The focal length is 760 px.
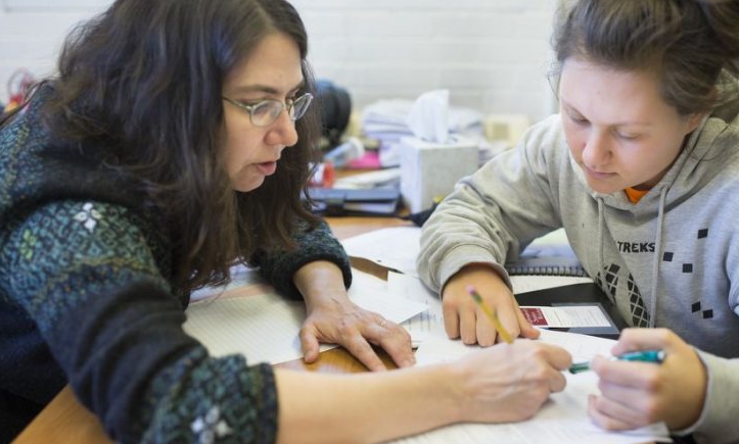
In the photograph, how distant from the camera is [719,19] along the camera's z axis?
93 centimetres

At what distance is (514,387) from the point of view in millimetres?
865

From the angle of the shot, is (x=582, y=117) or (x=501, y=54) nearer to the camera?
(x=582, y=117)

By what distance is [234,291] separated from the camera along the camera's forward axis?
4.12 ft

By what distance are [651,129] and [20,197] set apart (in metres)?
0.78

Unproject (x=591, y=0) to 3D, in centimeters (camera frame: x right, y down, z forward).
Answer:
(30, -30, 103)

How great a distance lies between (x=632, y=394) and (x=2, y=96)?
2489mm

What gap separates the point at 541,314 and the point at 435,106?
803 millimetres

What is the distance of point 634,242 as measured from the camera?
121cm

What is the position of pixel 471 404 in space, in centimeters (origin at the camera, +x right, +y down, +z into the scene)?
(12, 21, 85)

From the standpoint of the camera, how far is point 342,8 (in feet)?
8.36

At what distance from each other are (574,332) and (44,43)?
2.20 metres

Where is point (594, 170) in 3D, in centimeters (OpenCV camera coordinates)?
(32, -7, 107)

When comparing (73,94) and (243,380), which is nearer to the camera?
(243,380)

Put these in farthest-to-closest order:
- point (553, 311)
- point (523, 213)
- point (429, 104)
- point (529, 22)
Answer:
point (529, 22), point (429, 104), point (523, 213), point (553, 311)

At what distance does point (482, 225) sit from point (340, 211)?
507mm

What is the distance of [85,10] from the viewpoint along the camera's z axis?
2586mm

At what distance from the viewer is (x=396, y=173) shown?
2073mm

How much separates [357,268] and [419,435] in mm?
612

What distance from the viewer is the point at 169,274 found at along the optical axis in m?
1.01

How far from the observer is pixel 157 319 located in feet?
2.58

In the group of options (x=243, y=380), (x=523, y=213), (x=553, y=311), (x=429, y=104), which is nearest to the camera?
(x=243, y=380)

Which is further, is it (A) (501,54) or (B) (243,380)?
(A) (501,54)
